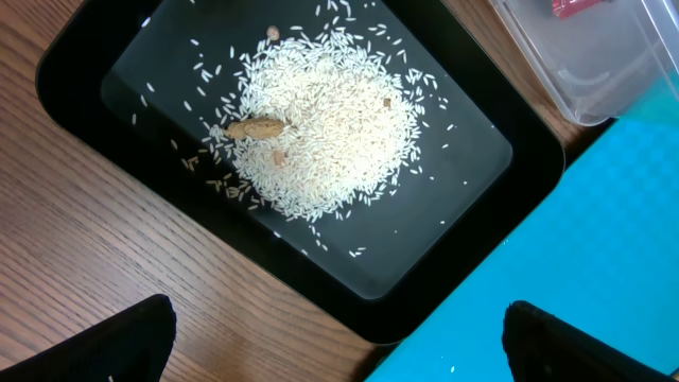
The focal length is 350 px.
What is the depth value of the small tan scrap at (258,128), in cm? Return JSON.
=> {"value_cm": 22.4}
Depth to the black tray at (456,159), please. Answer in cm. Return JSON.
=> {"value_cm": 25.5}
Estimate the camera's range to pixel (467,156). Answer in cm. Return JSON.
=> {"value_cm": 25.5}
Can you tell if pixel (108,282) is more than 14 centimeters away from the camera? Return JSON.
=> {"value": true}
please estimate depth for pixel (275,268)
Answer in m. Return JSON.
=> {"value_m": 0.227}
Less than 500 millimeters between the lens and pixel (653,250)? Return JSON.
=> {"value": true}
